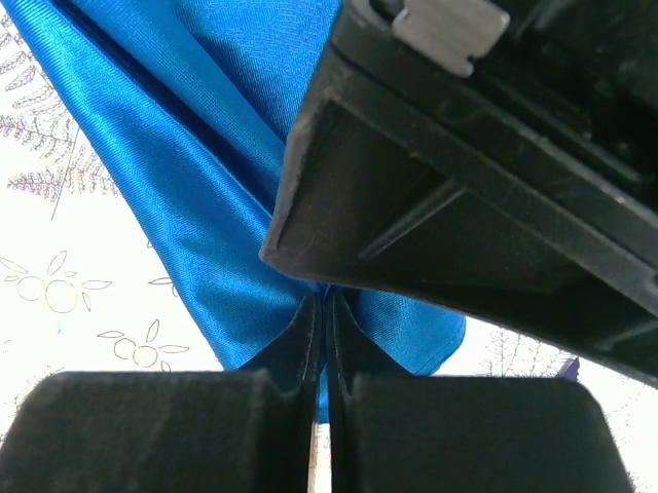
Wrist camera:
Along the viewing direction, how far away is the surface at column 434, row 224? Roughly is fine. ~8 cm
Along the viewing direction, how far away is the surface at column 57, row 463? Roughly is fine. ~3 cm
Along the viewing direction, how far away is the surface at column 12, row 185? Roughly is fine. ~13 cm
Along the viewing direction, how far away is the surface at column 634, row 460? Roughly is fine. ~21 cm
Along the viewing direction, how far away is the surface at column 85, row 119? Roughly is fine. ~12 cm
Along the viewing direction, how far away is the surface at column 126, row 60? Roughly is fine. ~12 cm
